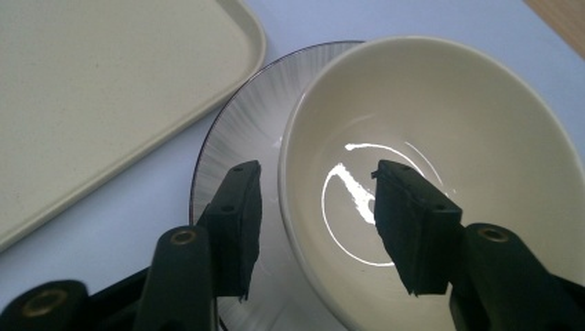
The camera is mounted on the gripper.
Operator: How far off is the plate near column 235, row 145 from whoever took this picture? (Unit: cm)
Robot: 15.3 cm
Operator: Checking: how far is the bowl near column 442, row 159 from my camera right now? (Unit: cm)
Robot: 15.1 cm
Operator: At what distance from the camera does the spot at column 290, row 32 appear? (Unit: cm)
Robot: 19.7 cm
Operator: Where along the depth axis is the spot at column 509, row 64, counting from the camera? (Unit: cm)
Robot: 22.2 cm
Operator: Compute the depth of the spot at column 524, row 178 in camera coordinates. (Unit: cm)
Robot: 14.7 cm
